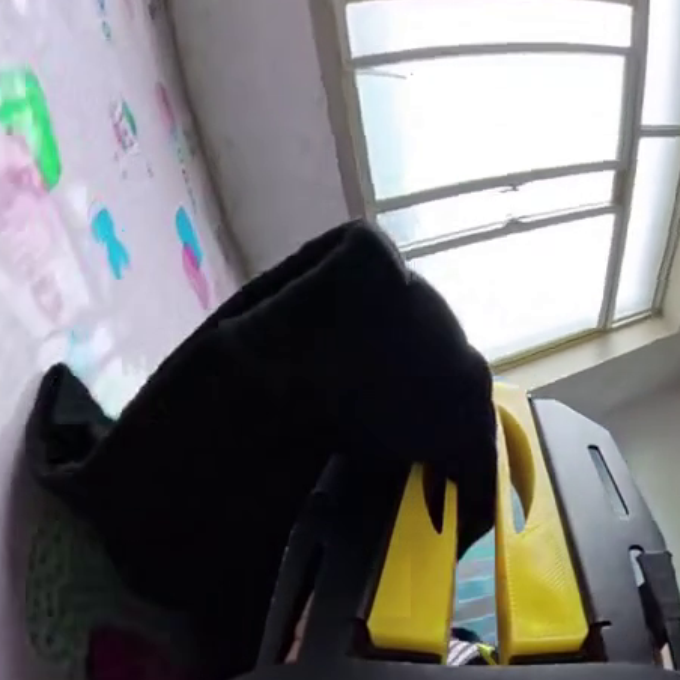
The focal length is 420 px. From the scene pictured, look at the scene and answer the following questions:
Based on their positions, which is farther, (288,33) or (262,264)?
(262,264)

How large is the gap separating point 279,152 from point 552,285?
1.589 metres

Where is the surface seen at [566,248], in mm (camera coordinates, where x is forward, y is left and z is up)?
(2025, -1177, 520)

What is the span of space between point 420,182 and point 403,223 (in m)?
0.203

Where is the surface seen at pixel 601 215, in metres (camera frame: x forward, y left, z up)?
(1.911, -1.331, 0.705)

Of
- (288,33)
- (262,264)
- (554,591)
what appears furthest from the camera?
(262,264)

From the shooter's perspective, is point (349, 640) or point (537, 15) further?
point (537, 15)

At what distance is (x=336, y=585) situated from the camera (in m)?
0.067

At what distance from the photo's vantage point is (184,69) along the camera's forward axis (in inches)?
52.22

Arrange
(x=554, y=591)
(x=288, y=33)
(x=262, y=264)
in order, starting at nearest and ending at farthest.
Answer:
(x=554, y=591) → (x=288, y=33) → (x=262, y=264)

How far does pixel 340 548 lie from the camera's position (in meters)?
0.074

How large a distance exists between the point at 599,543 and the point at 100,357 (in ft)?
1.947

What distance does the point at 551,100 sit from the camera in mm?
1569

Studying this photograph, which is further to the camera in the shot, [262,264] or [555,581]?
[262,264]

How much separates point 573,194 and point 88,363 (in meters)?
2.129

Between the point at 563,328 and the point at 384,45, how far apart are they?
186.6 centimetres

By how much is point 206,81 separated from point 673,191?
2.352 m

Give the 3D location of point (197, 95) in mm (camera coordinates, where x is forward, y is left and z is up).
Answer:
(1388, 549, 857)

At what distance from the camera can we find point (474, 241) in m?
1.962

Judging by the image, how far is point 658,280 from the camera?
212.4cm

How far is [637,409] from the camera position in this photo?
240.3cm

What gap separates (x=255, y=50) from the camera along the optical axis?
52.07 inches

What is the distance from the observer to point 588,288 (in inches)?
86.11
